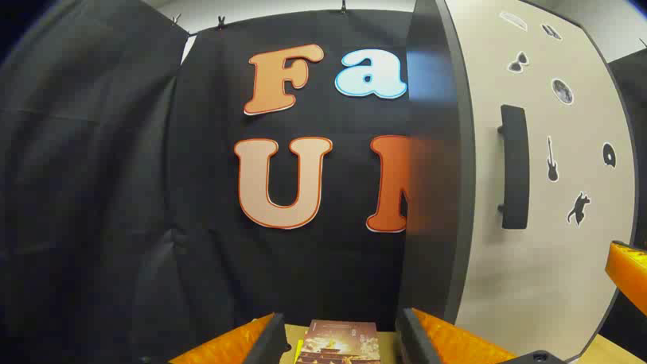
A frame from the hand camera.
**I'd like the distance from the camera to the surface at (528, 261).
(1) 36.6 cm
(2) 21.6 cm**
(2)

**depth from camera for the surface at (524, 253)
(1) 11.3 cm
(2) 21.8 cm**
(2)

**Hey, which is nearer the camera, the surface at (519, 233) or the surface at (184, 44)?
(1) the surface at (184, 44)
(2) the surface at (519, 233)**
(2)

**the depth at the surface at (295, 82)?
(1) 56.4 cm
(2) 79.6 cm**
(2)

